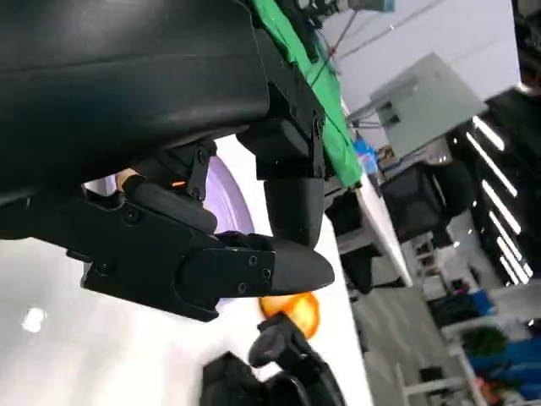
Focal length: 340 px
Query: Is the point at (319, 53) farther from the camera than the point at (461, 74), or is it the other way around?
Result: The point at (461, 74).
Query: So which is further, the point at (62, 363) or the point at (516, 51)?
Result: The point at (516, 51).
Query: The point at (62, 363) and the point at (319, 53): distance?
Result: Around 1.34 m.
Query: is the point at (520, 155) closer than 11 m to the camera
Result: Yes.
